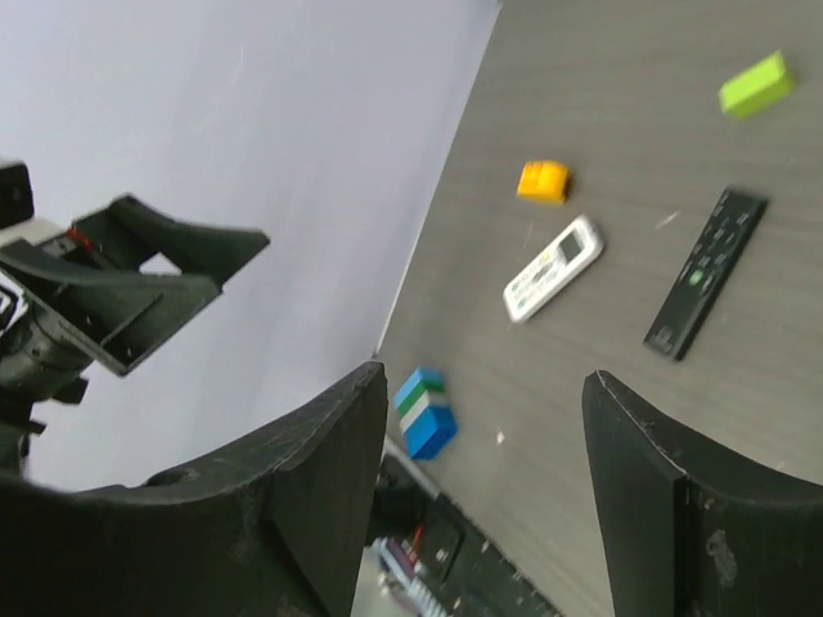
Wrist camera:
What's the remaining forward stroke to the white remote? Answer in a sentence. The fingertips would come level with the white remote after a forward move of 33.2 cm.
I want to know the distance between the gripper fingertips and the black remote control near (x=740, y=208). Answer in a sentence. The Euclidean distance from the gripper fingertips to the black remote control is 38.2 cm.
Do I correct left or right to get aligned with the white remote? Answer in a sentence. For alignment with the white remote, the direction of travel is right.
